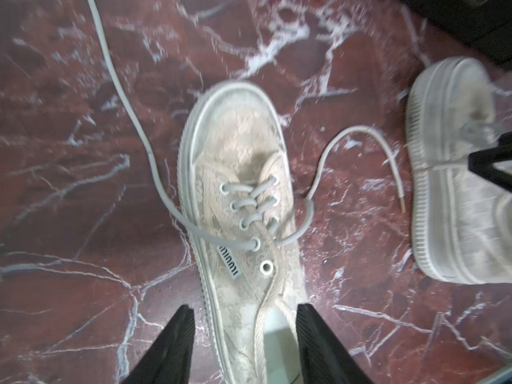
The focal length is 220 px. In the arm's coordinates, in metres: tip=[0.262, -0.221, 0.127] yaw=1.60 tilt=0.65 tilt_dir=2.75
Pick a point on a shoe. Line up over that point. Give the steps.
Shoe: pixel (470, 244)
Going straight down, the gripper lands at: (218, 275)
Error right in the picture ≈ 0.260 m
Error up in the picture ≈ 0.011 m
Picture right, in the arm's axes = (cos(yaw), sin(yaw)) = (cos(1.60), sin(1.60)) = (-0.029, 1.000)
Picture up, in the arm's axes = (-sin(yaw), cos(yaw)) = (-1.000, -0.029)
Move = error right · picture right + error up · picture up = 0.260 · (-0.029, 1.000) + 0.011 · (-1.000, -0.029) = (-0.019, 0.260) m
New position = tip + move = (0.262, -0.221) + (-0.019, 0.260) = (0.243, 0.039) m
Distance to move = √((-0.019)² + 0.260²) = 0.261 m
Lined up before moving (within 0.02 m)? 0.261 ≥ 0.02, so no
